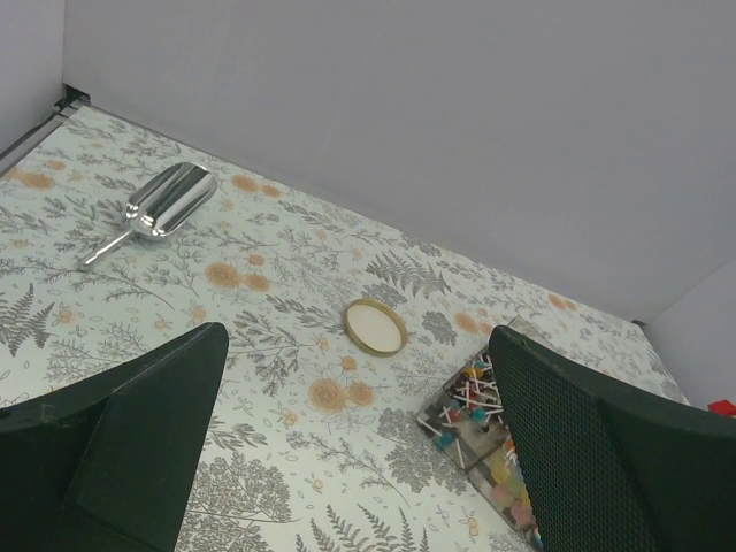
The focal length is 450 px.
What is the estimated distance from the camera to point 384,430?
0.465 meters

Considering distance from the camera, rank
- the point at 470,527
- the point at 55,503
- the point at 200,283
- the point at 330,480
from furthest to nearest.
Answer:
the point at 200,283 > the point at 470,527 > the point at 330,480 > the point at 55,503

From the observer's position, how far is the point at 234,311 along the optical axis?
0.486m

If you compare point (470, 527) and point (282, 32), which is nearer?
point (470, 527)

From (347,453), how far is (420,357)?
0.595 feet

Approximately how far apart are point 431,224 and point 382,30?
326 mm

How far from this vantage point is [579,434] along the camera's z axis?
0.291ft

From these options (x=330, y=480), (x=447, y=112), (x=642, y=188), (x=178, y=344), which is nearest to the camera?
(x=178, y=344)

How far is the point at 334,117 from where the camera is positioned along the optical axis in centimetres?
67.1

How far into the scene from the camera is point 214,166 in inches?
25.94

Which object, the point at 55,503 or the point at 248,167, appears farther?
the point at 248,167

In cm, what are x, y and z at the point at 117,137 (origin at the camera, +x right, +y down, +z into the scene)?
(-32.5, -19.3, 60.3)

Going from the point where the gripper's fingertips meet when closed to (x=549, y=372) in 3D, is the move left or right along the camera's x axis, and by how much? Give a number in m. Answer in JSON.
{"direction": "right", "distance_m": 0.045}

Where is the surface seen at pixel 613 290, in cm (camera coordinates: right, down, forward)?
(52.4, 2.1, 92.2)

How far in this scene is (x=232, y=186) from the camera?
0.644 meters

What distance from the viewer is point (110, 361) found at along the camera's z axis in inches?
15.12

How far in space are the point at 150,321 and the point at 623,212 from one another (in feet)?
2.566

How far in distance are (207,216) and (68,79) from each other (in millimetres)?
300

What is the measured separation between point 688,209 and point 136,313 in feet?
2.944

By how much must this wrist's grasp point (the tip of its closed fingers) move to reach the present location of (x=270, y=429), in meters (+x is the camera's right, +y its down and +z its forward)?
(-0.079, 0.118, 0.259)

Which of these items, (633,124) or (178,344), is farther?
(633,124)

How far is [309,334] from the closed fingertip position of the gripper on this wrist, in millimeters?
370

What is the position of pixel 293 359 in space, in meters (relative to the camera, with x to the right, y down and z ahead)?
(-0.069, 0.083, 0.477)

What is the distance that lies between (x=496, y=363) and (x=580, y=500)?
57mm

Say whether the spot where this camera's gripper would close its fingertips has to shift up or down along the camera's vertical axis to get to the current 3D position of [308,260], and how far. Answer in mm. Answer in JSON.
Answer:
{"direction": "up", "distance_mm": 44}

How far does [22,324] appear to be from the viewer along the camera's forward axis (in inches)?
14.61

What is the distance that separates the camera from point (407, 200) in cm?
76.6
